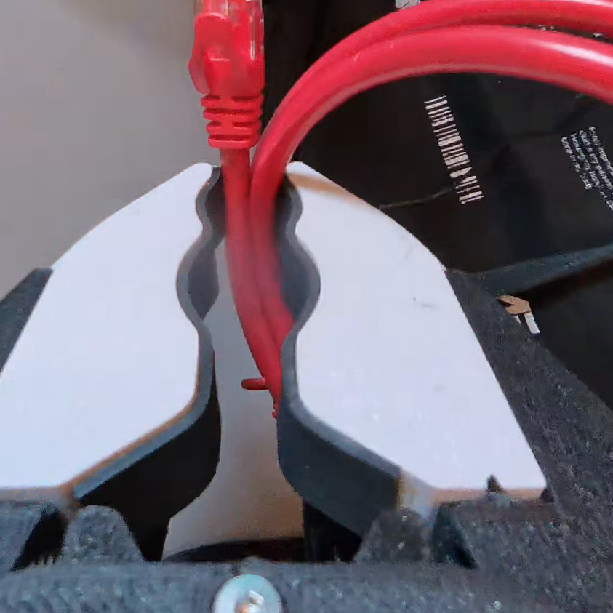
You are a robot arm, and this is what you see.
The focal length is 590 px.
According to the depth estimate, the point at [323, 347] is 8 centimeters from the camera.
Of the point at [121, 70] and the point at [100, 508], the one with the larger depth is the point at [121, 70].
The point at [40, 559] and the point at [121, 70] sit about 18 centimeters from each other.
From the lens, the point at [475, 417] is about 8 centimeters away.
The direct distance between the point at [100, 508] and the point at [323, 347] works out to 3 centimeters.
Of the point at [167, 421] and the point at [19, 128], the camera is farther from the point at [19, 128].
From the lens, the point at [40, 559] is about 6 centimeters away.
